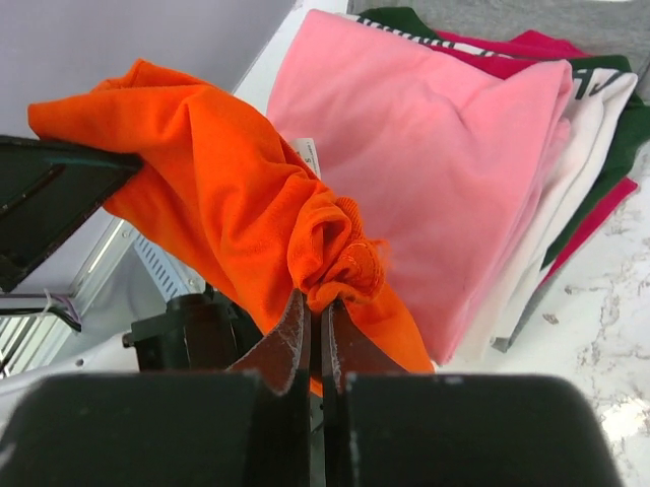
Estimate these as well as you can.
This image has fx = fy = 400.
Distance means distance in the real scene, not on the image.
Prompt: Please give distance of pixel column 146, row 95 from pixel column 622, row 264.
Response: 32.0 cm

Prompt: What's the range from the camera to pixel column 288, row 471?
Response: 6.0 cm

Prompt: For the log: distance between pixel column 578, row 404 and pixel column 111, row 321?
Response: 62.9 cm

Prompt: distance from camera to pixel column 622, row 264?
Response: 28.0 cm

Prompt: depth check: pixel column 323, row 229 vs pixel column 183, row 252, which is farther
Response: Pixel column 183, row 252

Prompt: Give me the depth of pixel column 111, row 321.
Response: 56.3 cm

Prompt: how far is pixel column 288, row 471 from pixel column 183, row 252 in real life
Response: 16.0 cm

